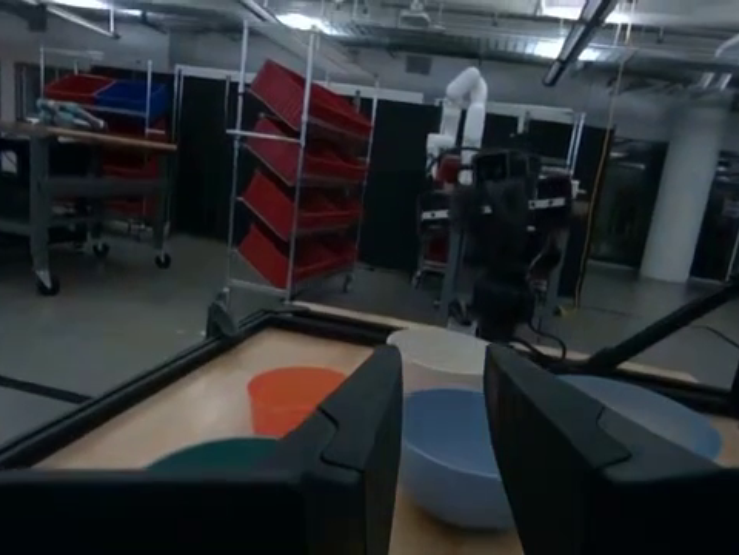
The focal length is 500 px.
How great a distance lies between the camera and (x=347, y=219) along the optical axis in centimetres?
326.4

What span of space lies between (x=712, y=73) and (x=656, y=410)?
4.993 m

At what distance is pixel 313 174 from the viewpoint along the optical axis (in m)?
2.806

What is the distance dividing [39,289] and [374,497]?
3.344 meters

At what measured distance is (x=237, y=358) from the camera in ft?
2.234

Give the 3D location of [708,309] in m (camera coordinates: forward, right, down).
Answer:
(0.664, 0.477, 0.044)

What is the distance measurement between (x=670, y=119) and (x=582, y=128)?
1.467 meters

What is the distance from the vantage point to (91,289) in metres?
3.046

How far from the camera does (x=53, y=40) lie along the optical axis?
433.5 cm

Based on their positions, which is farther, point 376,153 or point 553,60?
point 553,60

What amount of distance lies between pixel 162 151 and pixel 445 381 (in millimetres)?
3462

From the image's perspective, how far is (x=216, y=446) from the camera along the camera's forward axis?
13.68 inches

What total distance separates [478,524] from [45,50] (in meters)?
5.128

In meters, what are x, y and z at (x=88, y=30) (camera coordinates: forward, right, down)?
(4.528, -2.459, -2.170)

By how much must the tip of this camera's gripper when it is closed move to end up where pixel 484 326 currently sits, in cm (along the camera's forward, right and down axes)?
(64.0, 15.8, 5.4)

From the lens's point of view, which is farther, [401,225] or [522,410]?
[401,225]

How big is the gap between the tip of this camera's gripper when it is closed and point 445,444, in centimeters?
38.7

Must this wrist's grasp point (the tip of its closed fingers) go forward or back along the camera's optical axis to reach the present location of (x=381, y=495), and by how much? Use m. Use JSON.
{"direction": "back", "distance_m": 0.037}

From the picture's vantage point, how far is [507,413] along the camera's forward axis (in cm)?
8.8

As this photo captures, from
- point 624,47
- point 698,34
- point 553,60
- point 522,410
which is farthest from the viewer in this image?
point 553,60

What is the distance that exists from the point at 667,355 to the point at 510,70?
9.470 feet

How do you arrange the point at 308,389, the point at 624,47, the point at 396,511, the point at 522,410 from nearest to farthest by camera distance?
1. the point at 522,410
2. the point at 396,511
3. the point at 308,389
4. the point at 624,47

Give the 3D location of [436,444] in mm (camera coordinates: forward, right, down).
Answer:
(463, 63, 157)

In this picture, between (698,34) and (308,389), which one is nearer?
(308,389)

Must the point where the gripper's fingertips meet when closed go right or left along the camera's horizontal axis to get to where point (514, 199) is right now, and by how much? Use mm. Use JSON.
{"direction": "right", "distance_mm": 147}

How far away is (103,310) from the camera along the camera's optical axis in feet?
8.850

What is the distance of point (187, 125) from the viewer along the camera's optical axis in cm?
397.0
